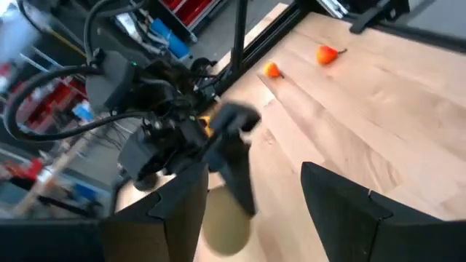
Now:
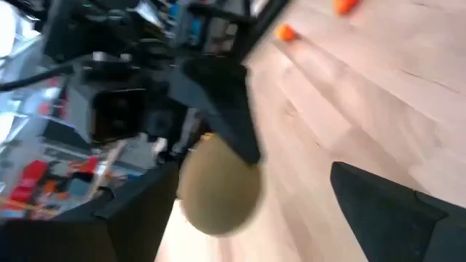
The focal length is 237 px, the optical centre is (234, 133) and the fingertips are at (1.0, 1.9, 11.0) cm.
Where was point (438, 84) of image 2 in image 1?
[395, 135]
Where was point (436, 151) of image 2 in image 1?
[391, 187]
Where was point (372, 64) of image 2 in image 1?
[344, 110]
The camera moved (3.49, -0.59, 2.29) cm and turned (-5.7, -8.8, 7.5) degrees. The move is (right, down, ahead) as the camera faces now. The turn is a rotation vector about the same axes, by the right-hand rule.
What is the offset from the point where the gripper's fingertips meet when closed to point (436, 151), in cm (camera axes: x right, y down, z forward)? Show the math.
Same point in image 1: (391, 187)
Lens distortion: small
With the camera's turn undone = (391, 187) rotated by (5.7, 8.8, -7.5) degrees = (452, 142)
Shift in x = 452 − 436 = 16 px
Pixels from centre = 452 − 234 = 218 px
Depth = (focal length × move right − pixels from centre × move ahead) / shift = (237 × 3.49 − 218 × 2.29) / 16 = (827.13 − 499.22) / 16 = 327.91 / 16 = 20.5 cm
Right of the camera ≈ 17.7 cm
Down from the camera ≈ 1.6 cm
From the fingertips = (right, down, depth) − fingertips = (17.7, 1.6, 20.5) − (1.0, 1.9, 11.0) = (16.7, -0.3, 9.5) cm
Between the fingers? no
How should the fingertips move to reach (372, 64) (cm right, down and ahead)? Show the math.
Same point in image 1: (344, 110)
Lens distortion: small
With the camera's turn undone = (344, 110) rotated by (5.7, 8.8, -7.5) degrees = (388, 64)
Shift in x = 388 − 372 = 16 px
Pixels from centre = 388 − 234 = 154 px
Depth = (focal length × move right − pixels from centre × move ahead) / shift = (237 × 3.49 − 154 × 2.29) / 16 = (827.13 − 352.66) / 16 = 474.47 / 16 = 29.7 cm
Right of the camera ≈ 17.5 cm
Down from the camera ≈ -8.7 cm
From the fingertips = (right, down, depth) − fingertips = (17.5, -8.7, 29.7) − (1.0, 1.9, 11.0) = (16.5, -10.6, 18.7) cm
Between the fingers? no
